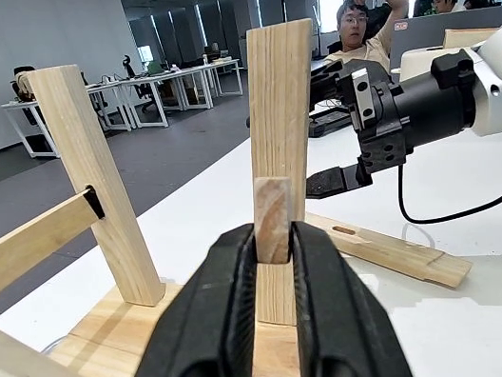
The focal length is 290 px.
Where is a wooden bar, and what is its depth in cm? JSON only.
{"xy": [58, 87], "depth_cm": 20.5}
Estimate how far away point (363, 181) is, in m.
0.272
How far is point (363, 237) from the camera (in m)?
0.333
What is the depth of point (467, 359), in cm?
22.0
